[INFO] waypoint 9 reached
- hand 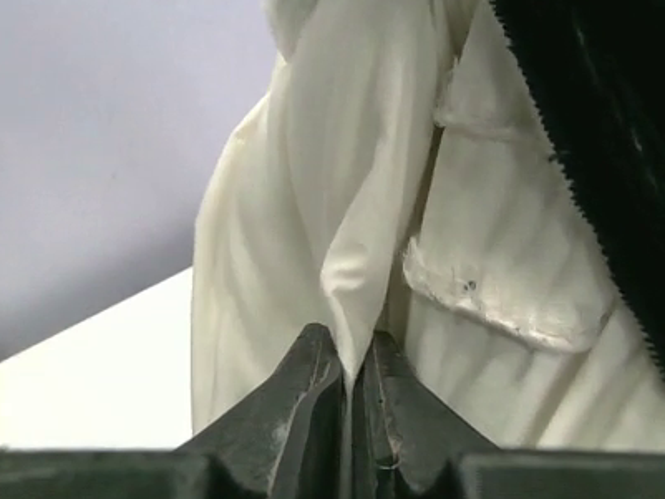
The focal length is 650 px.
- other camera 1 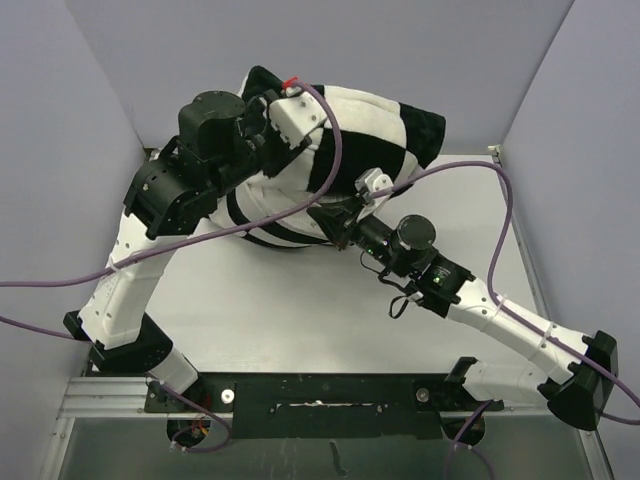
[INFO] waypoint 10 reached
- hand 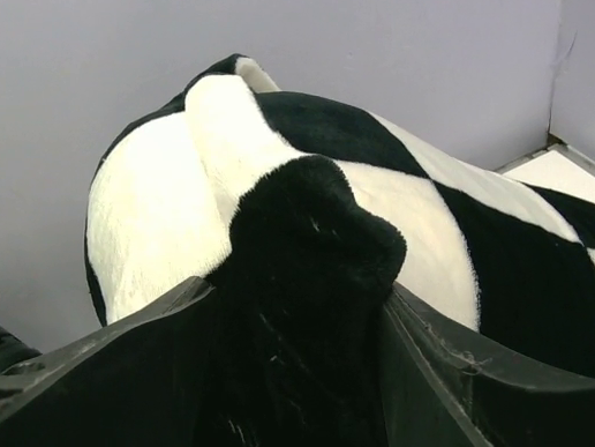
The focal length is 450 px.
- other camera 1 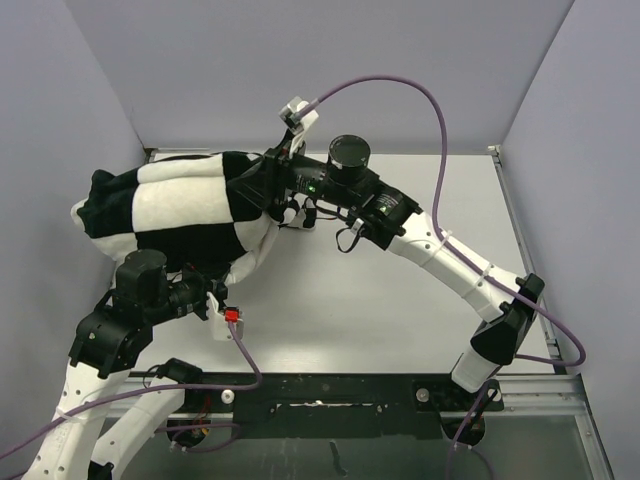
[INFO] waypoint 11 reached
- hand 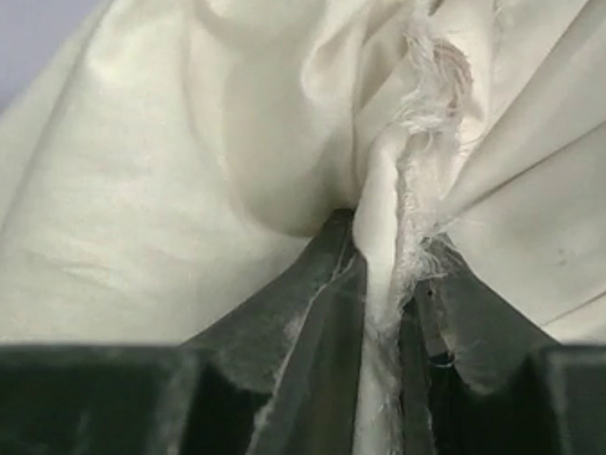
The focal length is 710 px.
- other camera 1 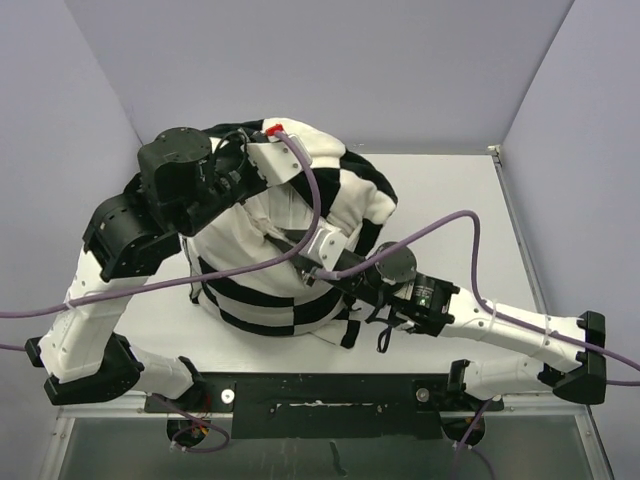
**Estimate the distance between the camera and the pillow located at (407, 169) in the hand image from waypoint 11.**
roughly 135 millimeters

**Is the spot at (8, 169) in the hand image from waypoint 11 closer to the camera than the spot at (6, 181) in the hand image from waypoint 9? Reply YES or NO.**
YES

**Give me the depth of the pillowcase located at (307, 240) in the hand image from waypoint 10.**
roughly 114 millimeters

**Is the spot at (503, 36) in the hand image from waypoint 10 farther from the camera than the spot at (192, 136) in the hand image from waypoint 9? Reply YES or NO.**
NO

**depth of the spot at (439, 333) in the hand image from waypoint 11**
roughly 87 millimeters

